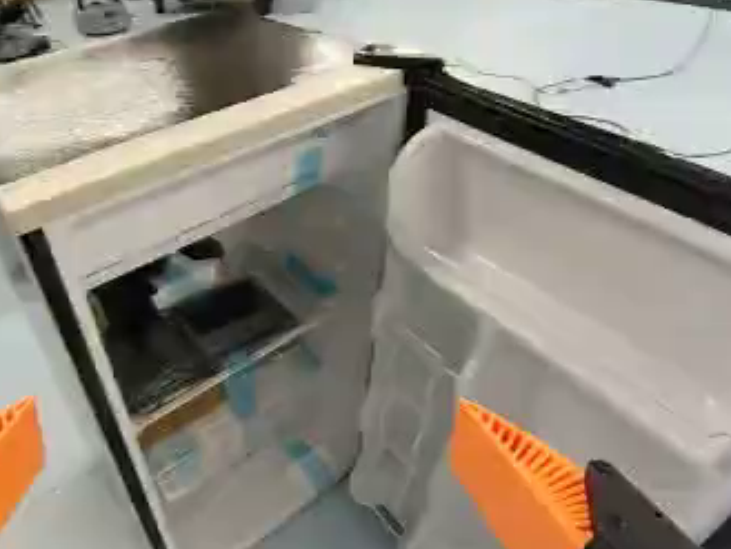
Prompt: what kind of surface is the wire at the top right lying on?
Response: a plain, pale, flat surface

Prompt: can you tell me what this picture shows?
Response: a small fridge stands open with blue tape inside and some dark items on its shelf, while orange gripper fingers show at the bottom of the view.

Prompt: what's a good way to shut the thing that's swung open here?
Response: push it gently by its outer edge and keep the grippers clear of the gap as it swings shut.

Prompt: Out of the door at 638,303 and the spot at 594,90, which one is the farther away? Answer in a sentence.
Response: Of the door at 638,303 and the spot at 594,90, the camera is farther from the spot at 594,90.

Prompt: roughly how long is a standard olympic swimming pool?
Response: 50 metres

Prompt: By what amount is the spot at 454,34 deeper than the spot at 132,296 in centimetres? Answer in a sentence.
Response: The spot at 454,34 sits deeper in the scene than the spot at 132,296, by 274.2 cm.

